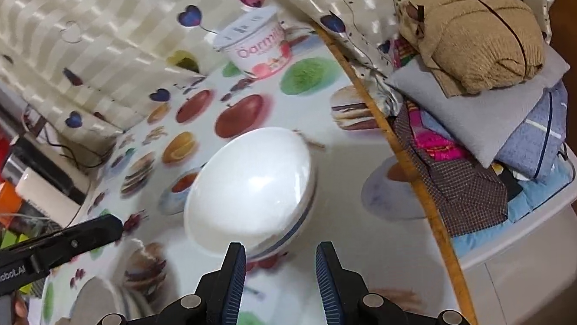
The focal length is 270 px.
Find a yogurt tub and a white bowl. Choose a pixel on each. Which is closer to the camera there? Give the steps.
Yogurt tub: pixel (252, 41), depth ≈ 34.6 cm
White bowl: pixel (252, 194), depth ≈ 23.2 cm
Comparison: 23.2 < 34.6
Answer: white bowl
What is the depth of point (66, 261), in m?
0.126
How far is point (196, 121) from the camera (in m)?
0.429
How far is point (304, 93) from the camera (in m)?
0.327
